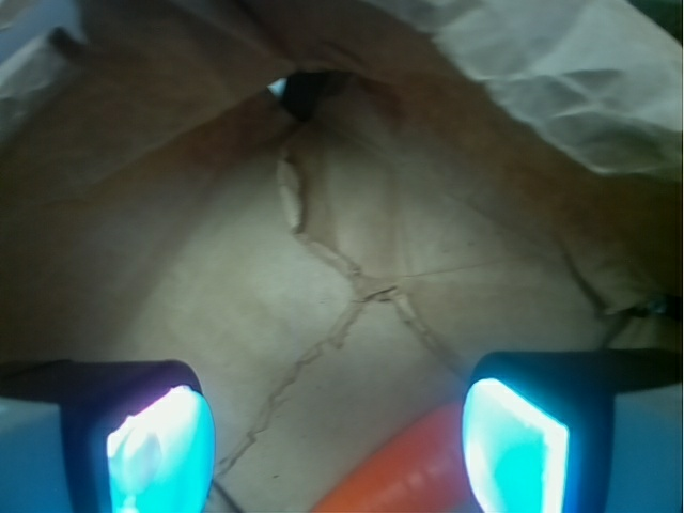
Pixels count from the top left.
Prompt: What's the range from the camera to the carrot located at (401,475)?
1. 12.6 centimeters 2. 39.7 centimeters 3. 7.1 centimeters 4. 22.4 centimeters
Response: 1. 12.6 centimeters

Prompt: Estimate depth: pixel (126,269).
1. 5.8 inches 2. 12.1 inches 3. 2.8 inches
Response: 1. 5.8 inches

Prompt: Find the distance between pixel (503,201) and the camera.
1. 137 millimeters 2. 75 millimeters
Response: 1. 137 millimeters

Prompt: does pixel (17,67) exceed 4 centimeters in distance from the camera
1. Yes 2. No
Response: 1. Yes

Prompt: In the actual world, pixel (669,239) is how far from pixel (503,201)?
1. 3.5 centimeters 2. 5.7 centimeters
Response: 2. 5.7 centimeters

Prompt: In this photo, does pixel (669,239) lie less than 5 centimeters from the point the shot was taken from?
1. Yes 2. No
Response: 2. No

